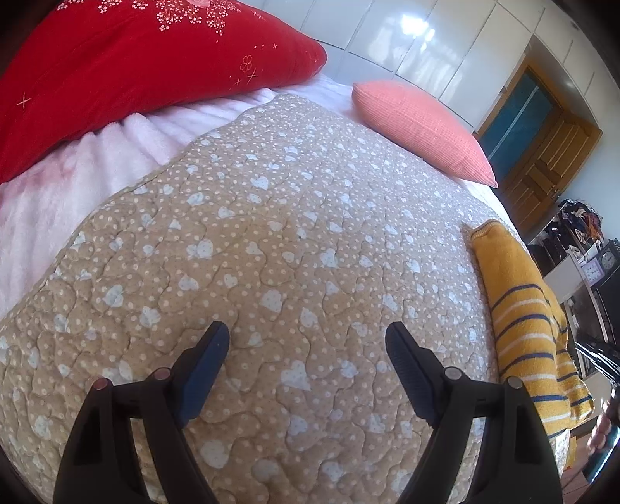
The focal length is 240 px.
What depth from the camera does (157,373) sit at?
66 millimetres

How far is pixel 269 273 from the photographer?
0.155m

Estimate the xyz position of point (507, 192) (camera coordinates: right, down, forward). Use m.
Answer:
(2.493, -0.860, 2.111)

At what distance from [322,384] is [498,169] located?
11.497 feet

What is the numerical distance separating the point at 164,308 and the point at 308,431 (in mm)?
101

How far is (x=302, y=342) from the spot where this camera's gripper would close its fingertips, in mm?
13

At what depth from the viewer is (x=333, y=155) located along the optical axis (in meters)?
0.308

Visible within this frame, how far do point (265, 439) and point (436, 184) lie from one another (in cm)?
47.0

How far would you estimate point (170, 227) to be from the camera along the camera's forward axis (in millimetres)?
143

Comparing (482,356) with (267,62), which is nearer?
(482,356)

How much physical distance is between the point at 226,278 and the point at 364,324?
9.7 centimetres

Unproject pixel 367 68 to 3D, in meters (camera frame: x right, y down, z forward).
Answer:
(0.470, -1.515, 1.388)

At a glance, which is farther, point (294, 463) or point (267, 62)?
point (267, 62)

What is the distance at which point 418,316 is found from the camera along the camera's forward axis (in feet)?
0.596

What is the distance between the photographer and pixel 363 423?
0.112 m

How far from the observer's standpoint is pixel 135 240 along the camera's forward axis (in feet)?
0.412

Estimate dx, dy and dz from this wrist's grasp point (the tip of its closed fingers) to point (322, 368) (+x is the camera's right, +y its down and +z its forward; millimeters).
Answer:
(9, 27, -3)

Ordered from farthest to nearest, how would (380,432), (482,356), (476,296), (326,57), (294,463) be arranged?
(326,57), (476,296), (482,356), (380,432), (294,463)

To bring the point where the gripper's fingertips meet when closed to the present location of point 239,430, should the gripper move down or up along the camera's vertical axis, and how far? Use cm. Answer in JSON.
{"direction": "down", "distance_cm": 4.6}

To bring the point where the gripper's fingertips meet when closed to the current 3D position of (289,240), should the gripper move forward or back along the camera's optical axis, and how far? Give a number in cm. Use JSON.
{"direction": "forward", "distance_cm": 5.0}

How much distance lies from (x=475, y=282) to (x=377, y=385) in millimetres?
216

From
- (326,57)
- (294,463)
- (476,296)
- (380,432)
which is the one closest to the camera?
(294,463)

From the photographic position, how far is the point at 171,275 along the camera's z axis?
0.409 feet

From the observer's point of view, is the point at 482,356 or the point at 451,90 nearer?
the point at 482,356

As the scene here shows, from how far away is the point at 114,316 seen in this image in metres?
0.094

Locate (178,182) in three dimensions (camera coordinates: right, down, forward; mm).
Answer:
(-107, -65, 168)

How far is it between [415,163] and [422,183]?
2.59 inches
